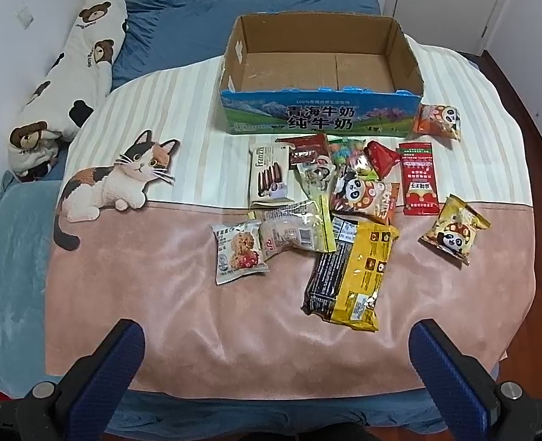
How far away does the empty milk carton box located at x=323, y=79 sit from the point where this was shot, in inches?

23.8

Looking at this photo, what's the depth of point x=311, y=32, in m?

0.598

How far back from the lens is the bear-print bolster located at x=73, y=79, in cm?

98.4

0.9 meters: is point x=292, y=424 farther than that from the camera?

no

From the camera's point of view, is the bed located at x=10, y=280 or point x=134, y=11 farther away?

point x=134, y=11

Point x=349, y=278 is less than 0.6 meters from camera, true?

yes

